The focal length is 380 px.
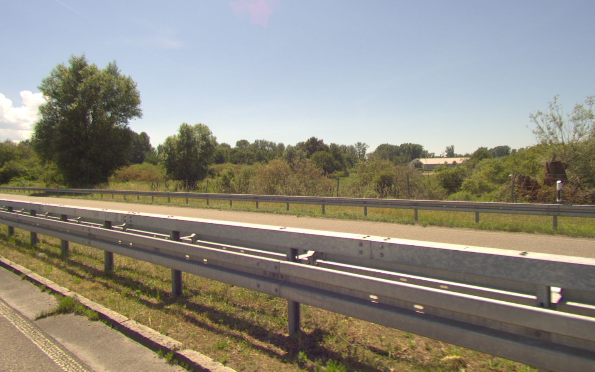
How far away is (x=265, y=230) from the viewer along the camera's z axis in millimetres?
12041

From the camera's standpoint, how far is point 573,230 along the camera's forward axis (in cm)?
1012

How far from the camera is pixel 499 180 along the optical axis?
29724mm

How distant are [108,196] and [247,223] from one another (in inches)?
778

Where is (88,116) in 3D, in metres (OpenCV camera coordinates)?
(-22.60, -7.28, 41.02)

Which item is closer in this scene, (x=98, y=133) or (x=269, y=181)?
(x=269, y=181)

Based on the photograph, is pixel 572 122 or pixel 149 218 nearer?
pixel 149 218

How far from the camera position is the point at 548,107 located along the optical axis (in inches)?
797

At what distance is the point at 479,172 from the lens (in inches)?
1189

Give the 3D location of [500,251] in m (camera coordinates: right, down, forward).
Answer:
(4.11, 1.29, 7.91)

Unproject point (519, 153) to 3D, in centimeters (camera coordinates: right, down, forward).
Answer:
(2002, -286, 3498)

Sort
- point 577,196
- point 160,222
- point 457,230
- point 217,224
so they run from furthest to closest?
point 577,196 > point 160,222 > point 217,224 > point 457,230

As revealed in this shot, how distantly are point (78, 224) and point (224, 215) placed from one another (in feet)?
33.2

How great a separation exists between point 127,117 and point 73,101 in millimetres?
6714

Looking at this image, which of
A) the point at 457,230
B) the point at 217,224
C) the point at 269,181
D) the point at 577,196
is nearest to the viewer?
the point at 457,230

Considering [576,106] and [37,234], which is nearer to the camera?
[37,234]

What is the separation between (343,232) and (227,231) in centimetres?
347

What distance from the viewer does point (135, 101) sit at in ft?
155

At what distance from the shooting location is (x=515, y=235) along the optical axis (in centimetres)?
1025

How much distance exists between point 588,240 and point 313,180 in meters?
19.9

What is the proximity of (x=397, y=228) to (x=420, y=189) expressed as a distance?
18497 millimetres

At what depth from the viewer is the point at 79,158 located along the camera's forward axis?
1628 inches

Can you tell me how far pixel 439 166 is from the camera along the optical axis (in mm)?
31115
